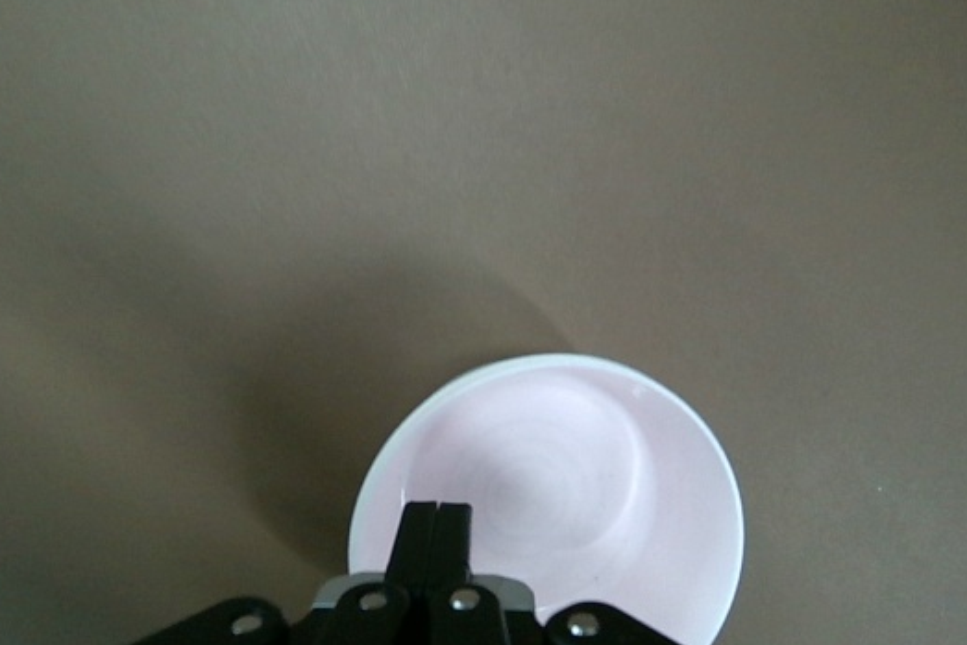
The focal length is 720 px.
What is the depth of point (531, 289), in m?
0.252
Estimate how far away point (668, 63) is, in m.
0.248
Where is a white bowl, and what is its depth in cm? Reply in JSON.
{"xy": [599, 488], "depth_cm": 25.0}
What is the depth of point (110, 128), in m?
0.227
